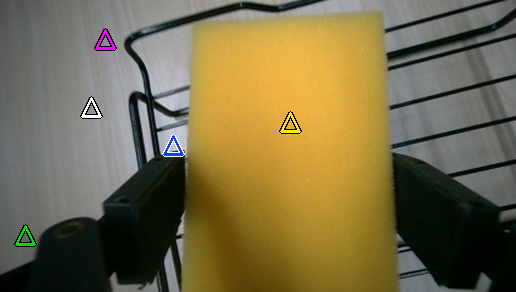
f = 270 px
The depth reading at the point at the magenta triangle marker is 183 mm.
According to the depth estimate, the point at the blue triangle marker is 166 mm from the camera.
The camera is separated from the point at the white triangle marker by 177 mm.
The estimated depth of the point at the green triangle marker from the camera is 172 mm.
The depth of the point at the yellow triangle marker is 75 mm.
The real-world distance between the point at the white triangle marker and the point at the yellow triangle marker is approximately 160 mm.
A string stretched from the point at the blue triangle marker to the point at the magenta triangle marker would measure 92 mm.
